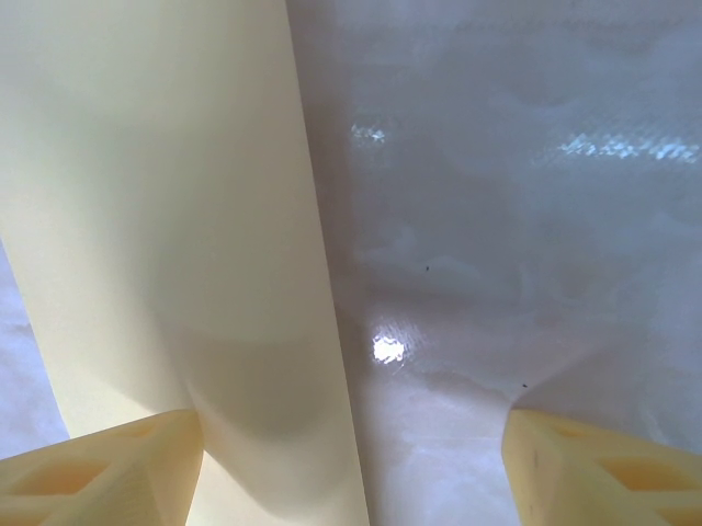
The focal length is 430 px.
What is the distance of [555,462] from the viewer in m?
0.071

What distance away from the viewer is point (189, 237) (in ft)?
0.275

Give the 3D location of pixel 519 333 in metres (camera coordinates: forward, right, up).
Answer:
(0.084, 0.033, -0.013)

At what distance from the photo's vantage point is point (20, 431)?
12.9cm

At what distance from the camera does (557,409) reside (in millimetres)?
88

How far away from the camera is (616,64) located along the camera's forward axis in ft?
0.216

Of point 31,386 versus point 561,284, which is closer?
point 561,284

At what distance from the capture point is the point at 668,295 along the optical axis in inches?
2.99

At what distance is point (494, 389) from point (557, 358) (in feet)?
0.047

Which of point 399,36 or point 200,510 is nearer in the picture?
point 399,36

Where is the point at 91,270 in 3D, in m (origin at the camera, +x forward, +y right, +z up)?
(0.092, -0.056, -0.001)

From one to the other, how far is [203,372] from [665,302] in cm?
9.1

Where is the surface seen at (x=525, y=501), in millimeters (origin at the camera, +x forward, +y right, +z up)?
(83, 34, -45)

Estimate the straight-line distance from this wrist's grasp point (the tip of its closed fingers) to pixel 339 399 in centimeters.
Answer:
0.7

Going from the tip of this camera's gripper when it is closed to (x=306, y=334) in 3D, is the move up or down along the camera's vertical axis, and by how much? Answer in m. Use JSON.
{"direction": "up", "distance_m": 0.022}

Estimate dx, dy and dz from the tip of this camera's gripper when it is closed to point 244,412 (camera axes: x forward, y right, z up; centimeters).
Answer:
(0.1, -2.4, 0.4)

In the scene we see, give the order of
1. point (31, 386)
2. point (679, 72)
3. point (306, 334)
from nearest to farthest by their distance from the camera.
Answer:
1. point (679, 72)
2. point (306, 334)
3. point (31, 386)

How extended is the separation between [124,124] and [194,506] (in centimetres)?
9.2

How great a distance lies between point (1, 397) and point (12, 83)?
0.093m

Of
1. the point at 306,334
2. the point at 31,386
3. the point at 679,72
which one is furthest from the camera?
the point at 31,386

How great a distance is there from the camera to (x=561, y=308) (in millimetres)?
81

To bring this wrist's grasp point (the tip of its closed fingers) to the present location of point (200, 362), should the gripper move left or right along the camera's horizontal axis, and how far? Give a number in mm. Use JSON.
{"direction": "left", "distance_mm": 33}

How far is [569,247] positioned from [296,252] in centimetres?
5.0

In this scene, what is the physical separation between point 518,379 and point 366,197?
4.8cm

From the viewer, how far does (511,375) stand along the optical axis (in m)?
0.088

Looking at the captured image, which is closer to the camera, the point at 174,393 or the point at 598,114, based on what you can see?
the point at 598,114

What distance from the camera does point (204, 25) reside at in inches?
2.80
